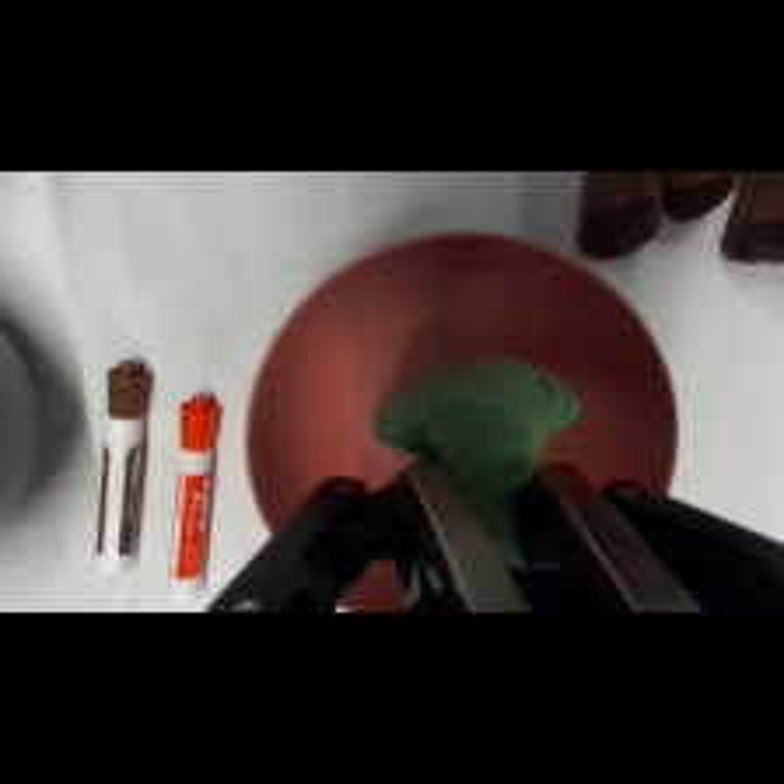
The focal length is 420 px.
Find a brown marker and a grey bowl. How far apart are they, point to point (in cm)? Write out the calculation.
Brown marker: pixel (124, 463), depth ≈ 23.0 cm
Grey bowl: pixel (22, 428), depth ≈ 20.5 cm
Gap across the image ≈ 4.0 cm
Depth gap = 23.0 - 20.5 = 2.5 cm
Straight-line distance = √(gap across the image² + depth gap²) = √(4.0² + 2.5²) = 4.7 cm
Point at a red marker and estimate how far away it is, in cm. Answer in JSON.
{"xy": [194, 495], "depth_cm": 23.2}
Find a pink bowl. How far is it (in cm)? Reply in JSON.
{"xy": [334, 369], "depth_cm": 21.2}
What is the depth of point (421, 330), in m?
0.219
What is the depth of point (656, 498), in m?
0.106
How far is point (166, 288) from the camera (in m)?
0.222
